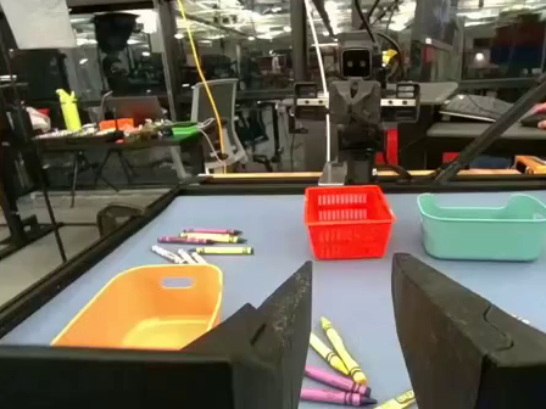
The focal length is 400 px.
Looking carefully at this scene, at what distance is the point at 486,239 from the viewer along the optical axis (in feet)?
1.473

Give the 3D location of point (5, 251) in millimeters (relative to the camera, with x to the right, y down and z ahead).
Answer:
(-1760, 310, 2752)

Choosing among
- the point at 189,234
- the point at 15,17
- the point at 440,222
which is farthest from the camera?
the point at 15,17

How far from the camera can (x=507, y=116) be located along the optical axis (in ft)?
2.130

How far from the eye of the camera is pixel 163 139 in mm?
2175

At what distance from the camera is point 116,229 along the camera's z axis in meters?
0.622

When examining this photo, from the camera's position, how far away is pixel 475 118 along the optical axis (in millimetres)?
1023

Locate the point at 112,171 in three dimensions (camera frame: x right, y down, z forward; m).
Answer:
(-1.411, -0.298, 3.629)

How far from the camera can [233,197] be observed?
0.773 metres

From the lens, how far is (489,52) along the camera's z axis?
3272 mm

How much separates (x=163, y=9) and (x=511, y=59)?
3.012 m

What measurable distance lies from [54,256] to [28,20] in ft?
6.277

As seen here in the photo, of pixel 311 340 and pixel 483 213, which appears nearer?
pixel 311 340

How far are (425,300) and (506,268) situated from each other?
44.3cm

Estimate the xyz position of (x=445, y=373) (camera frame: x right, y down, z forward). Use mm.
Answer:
(31, 31, 69)

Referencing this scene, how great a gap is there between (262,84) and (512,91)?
2215mm

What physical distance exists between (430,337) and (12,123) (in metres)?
2.541

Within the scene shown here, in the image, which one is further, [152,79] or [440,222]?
[152,79]

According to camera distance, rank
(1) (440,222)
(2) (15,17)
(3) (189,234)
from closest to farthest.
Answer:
(1) (440,222) → (3) (189,234) → (2) (15,17)

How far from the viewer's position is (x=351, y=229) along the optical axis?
477mm

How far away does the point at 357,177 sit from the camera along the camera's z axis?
732mm

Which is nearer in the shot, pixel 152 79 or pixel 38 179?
pixel 38 179

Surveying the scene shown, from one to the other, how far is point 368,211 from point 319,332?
0.921ft
